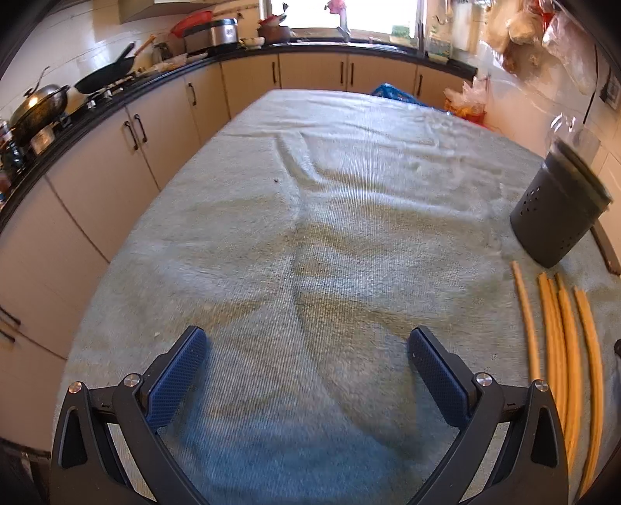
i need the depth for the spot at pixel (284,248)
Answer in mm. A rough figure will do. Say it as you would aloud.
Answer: one hundred fifty millimetres
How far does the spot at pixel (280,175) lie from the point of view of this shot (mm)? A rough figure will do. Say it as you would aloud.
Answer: one hundred ninety-eight millimetres
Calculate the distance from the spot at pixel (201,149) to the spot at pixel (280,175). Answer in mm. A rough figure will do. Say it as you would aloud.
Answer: one hundred twenty millimetres
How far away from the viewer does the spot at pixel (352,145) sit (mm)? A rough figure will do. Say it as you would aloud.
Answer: two hundred thirty-five millimetres
